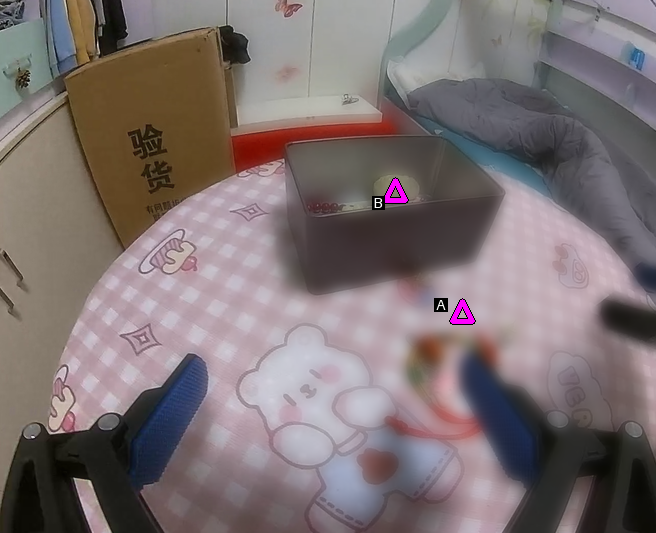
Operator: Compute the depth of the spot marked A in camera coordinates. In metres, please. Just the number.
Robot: 0.209
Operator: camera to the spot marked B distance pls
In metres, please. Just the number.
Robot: 0.275
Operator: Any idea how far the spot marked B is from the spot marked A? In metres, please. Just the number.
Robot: 0.125
